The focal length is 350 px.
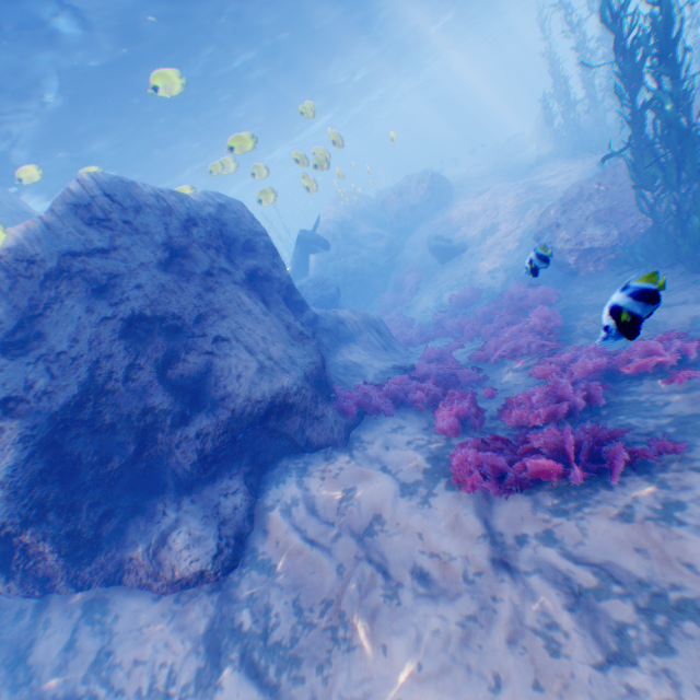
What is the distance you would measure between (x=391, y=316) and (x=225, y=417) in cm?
1360

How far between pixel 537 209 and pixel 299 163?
11.9 m

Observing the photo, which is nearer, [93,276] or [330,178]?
[93,276]

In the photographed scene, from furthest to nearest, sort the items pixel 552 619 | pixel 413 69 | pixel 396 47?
pixel 413 69 > pixel 396 47 > pixel 552 619

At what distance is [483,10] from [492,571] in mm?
46430

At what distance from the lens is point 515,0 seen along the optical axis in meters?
36.0

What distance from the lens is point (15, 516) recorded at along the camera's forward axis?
500cm

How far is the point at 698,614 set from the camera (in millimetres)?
2943

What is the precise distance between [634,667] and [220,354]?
687cm

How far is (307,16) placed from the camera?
57.5ft

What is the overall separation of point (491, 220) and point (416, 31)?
21100mm

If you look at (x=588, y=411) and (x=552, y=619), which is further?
(x=588, y=411)

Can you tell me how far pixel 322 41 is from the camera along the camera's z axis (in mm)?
20719

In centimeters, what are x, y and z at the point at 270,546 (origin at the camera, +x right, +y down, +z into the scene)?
(-133, 330, 589)

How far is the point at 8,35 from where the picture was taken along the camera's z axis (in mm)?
9938

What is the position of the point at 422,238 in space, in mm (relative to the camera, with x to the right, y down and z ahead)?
(4757, -7261, 22891)

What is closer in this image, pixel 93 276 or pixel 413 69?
pixel 93 276

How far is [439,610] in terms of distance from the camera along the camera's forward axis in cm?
393

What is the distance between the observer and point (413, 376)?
919 centimetres

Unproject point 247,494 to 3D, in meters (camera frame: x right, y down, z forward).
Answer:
(-1.95, 2.76, 6.67)

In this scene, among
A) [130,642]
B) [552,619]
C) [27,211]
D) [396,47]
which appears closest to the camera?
[552,619]

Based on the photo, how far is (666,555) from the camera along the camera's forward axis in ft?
11.1

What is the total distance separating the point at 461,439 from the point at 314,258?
20423 millimetres
